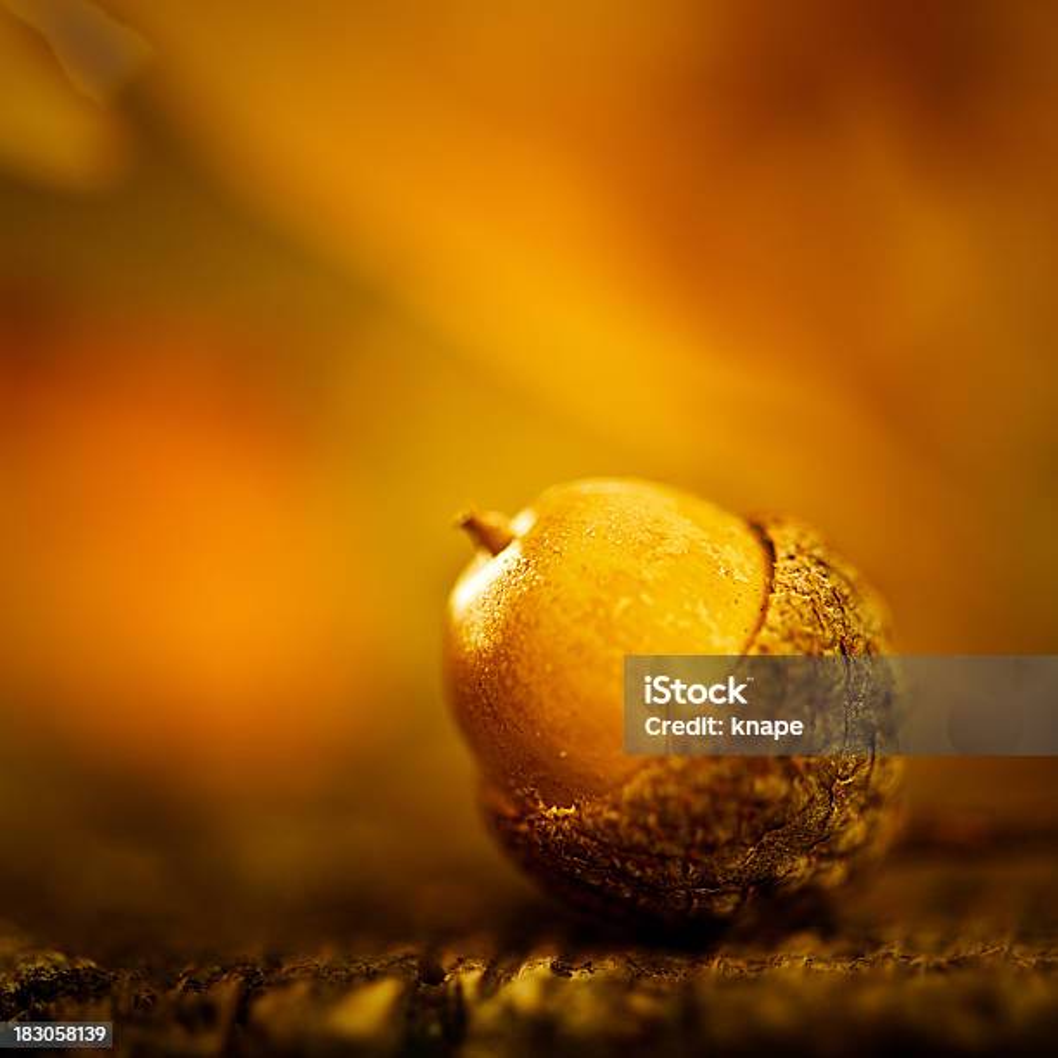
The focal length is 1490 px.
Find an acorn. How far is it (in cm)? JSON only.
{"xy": [573, 701], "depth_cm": 6.3}
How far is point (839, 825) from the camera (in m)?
0.07
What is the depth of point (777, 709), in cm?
6.2
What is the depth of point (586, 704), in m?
0.06
